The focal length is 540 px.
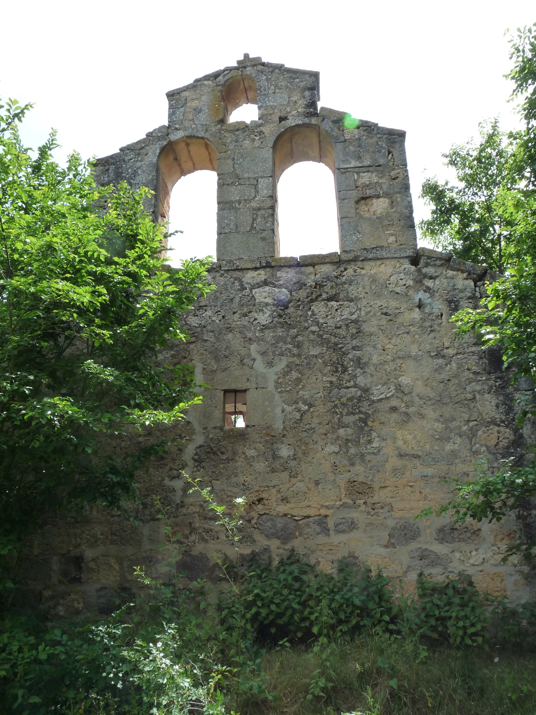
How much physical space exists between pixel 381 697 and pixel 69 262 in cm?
342

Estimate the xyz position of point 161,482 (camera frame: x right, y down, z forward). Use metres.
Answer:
(-0.97, 1.14, 4.90)

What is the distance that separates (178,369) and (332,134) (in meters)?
3.20

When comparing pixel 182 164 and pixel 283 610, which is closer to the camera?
pixel 283 610

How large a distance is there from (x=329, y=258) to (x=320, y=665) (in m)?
3.50

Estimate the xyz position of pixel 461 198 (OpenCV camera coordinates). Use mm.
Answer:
(3712, -3039, 10289)

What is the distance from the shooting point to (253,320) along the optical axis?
5.22 metres

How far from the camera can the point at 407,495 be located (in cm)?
467

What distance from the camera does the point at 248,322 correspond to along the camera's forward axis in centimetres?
523

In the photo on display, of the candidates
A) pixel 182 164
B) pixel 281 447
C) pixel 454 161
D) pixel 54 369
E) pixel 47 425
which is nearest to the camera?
pixel 47 425

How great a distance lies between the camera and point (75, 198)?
12.6ft

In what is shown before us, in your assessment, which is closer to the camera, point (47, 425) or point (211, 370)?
point (47, 425)

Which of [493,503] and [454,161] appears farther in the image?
[454,161]

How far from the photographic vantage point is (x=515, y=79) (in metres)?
6.49

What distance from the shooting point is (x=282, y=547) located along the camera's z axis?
464cm

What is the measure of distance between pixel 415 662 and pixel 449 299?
121 inches

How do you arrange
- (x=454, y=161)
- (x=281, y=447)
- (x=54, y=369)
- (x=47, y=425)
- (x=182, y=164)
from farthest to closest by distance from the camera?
(x=454, y=161)
(x=182, y=164)
(x=281, y=447)
(x=54, y=369)
(x=47, y=425)

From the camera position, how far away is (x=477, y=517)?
3.73 m

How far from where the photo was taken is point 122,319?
14.2 feet

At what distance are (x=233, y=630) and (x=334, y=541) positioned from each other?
1092 millimetres

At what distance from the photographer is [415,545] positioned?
4555 mm

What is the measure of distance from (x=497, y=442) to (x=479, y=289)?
1.46m

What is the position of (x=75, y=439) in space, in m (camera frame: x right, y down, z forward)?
(-1.28, 0.54, 3.55)
